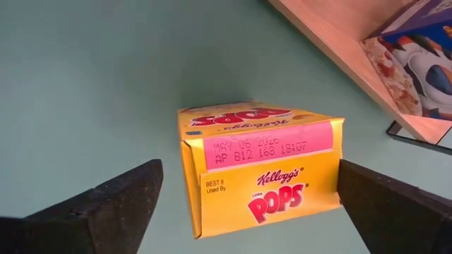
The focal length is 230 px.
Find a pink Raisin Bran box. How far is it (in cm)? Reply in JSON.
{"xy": [407, 46], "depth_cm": 13.6}
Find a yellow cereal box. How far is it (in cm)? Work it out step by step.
Pixel: (261, 148)
Opposite edges: (185, 174), (340, 157)
Apparent size = √((340 - 185)² + (174 - 157)²) = 156 px
Physical size ≈ 6.6 cm
Depth = focal length · physical size / apparent size = 230 · 6.6 / 156 = 9.7 cm
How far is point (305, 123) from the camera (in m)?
0.10
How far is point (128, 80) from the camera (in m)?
0.20
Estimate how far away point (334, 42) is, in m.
0.17
